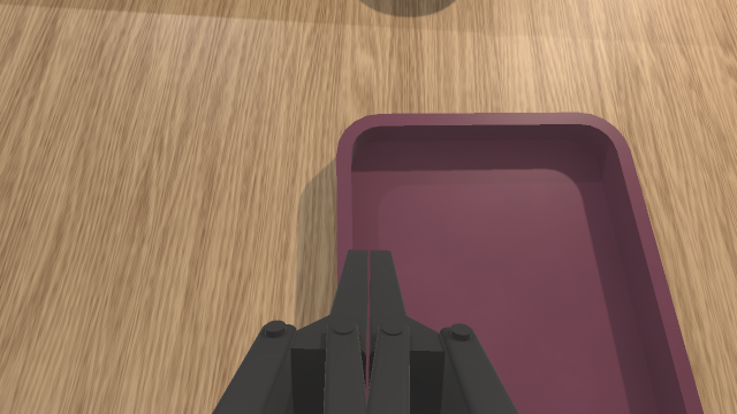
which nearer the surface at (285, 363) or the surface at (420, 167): The surface at (285, 363).
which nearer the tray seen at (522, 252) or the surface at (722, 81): The tray seen at (522, 252).
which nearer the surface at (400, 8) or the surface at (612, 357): The surface at (612, 357).
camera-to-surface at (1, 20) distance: 25.6 cm.
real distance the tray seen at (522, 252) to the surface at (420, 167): 7.6 cm.
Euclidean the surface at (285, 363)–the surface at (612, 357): 19.5 cm.
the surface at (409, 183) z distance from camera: 22.6 cm.
